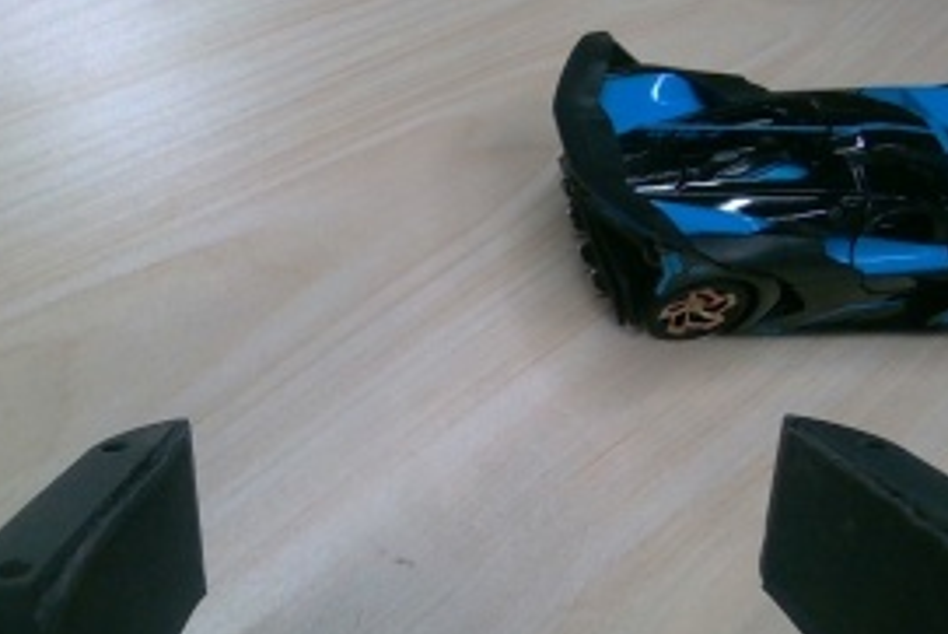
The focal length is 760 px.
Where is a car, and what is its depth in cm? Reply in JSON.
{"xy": [837, 211], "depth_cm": 16.4}
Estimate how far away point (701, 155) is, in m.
0.166
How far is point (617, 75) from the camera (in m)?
0.178
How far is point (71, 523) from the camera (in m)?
0.071
